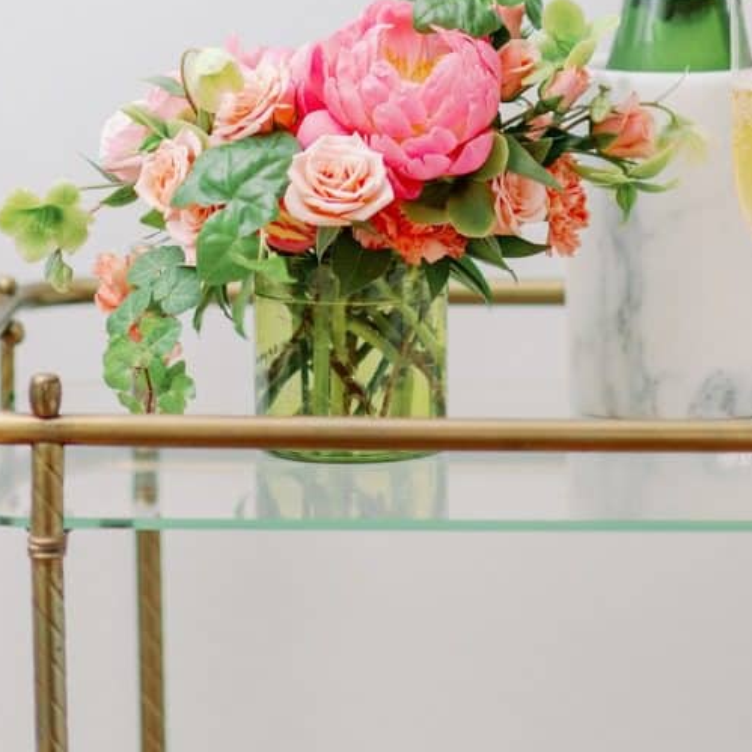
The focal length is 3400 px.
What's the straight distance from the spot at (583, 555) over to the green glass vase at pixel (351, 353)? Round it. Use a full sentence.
As the crow flies, the spot at (583, 555) to the green glass vase at pixel (351, 353) is 0.5 meters.
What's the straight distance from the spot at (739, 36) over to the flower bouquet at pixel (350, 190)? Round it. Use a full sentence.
As the crow flies, the spot at (739, 36) to the flower bouquet at pixel (350, 190) is 0.2 meters.
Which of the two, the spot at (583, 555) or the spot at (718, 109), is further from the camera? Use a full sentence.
Between the spot at (583, 555) and the spot at (718, 109), the more distant from the lens is the spot at (583, 555).
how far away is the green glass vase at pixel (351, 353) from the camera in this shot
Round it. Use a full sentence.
Seen from the camera, the green glass vase at pixel (351, 353) lies at a depth of 1.8 meters.
